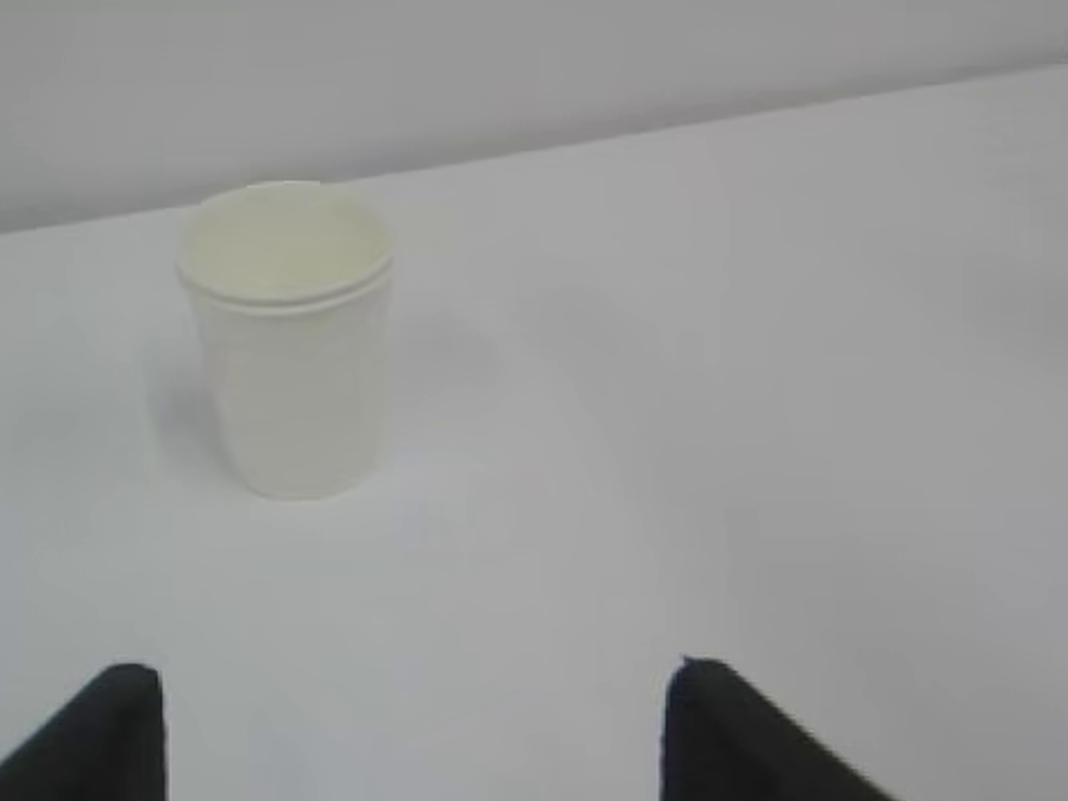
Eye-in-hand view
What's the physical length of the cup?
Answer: 0.104 meters
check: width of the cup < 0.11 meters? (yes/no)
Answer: Yes
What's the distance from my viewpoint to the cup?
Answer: 0.326 meters
